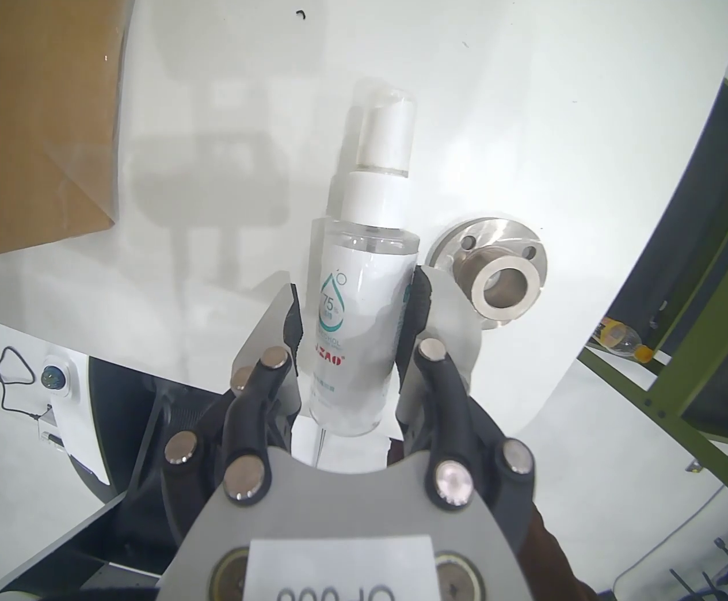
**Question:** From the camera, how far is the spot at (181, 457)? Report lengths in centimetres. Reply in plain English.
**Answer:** In this image, the depth of the spot at (181, 457) is roughly 6.4 centimetres.

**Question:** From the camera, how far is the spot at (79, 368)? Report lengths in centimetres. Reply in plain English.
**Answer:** In this image, the depth of the spot at (79, 368) is roughly 47.7 centimetres.

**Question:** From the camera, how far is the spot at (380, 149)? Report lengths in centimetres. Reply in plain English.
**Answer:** In this image, the depth of the spot at (380, 149) is roughly 8.8 centimetres.

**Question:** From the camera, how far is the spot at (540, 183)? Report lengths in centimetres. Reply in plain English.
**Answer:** In this image, the depth of the spot at (540, 183) is roughly 12.2 centimetres.

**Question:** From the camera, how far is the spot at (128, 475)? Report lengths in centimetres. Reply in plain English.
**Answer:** In this image, the depth of the spot at (128, 475) is roughly 59.6 centimetres.

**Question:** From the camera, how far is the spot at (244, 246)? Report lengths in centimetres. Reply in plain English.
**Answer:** In this image, the depth of the spot at (244, 246) is roughly 13.6 centimetres.

